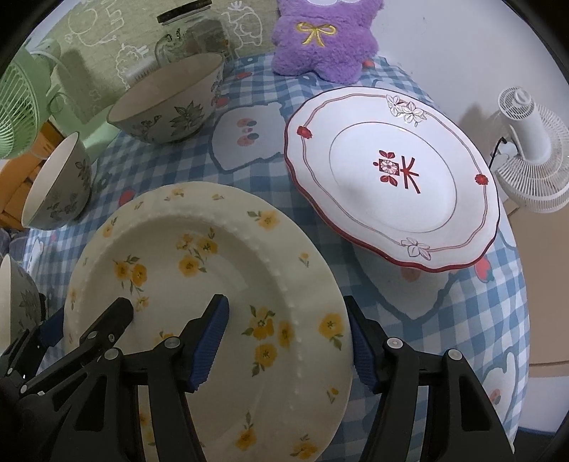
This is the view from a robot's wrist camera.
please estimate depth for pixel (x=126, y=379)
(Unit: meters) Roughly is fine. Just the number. 0.05
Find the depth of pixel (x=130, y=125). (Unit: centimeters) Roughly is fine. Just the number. 13
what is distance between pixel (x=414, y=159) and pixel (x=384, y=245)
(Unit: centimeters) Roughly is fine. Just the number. 11
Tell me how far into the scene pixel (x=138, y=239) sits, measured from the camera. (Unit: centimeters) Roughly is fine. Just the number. 13
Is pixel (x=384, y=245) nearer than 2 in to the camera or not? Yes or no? No
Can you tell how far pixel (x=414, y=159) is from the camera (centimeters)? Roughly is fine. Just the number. 15
